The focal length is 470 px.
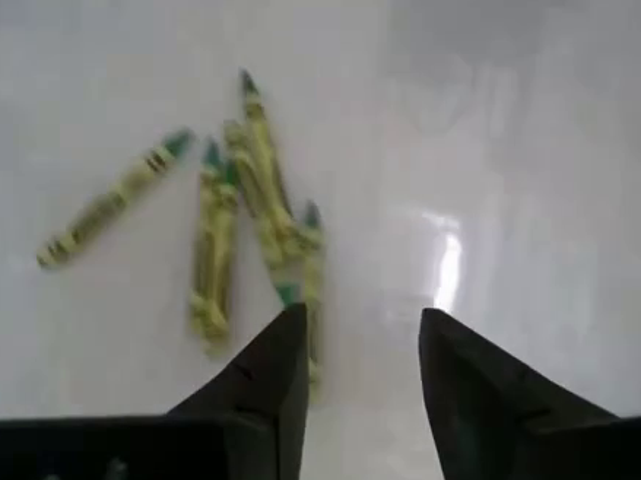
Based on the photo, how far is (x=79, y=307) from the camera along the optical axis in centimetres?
21.3

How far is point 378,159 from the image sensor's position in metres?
0.225

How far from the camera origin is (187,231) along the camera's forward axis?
0.710 feet

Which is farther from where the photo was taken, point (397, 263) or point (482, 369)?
point (397, 263)

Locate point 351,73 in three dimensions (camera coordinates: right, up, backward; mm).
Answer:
(15, 80, -228)

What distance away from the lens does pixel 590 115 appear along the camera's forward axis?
0.752 ft

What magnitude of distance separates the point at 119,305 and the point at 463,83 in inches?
7.57

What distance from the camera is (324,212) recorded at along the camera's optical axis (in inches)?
8.72

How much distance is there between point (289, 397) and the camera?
72 mm

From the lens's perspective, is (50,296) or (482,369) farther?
(50,296)

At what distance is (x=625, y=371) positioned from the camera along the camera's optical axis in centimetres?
21.6

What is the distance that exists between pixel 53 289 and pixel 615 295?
26.1 cm

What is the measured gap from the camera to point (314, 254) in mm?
210

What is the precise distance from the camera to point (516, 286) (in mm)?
219

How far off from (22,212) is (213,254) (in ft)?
0.308

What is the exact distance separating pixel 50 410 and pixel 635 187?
0.952ft

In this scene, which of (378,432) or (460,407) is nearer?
(460,407)

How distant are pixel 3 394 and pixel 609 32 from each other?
33.3 cm

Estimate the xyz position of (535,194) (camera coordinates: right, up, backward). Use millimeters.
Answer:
(102, 22, -224)

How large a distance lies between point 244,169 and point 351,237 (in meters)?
0.057

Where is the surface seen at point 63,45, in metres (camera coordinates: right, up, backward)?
(-0.124, 0.093, -0.227)
